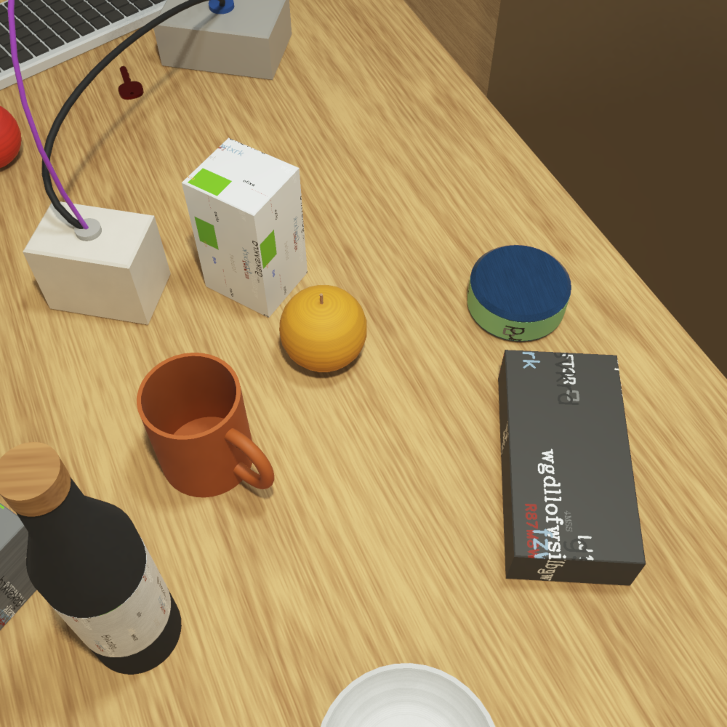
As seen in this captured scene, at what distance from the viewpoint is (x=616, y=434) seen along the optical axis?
0.615 meters

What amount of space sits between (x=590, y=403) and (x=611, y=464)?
0.051 meters

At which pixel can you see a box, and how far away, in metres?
(248, 225), 0.641 metres

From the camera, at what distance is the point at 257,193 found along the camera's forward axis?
2.099 feet

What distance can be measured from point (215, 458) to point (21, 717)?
8.06 inches

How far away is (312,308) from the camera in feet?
2.142

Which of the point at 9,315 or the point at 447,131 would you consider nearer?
the point at 9,315

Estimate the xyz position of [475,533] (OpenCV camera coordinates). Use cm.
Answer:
(8.2, 12.4, 61.5)

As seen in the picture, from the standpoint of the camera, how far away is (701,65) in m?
1.061

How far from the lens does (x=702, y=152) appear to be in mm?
1113

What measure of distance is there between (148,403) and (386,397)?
0.191m

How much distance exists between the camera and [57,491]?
1.272 feet

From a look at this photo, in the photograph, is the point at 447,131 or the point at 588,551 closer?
the point at 588,551

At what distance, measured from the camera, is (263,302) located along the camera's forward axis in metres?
0.714

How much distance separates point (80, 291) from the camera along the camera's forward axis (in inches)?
27.63

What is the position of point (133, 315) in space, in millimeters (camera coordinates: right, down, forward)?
(-195, -40, 716)

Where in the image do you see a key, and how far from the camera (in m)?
(129,86), 0.905 m

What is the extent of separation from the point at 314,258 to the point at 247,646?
0.351 meters

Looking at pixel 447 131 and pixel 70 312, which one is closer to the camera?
pixel 70 312
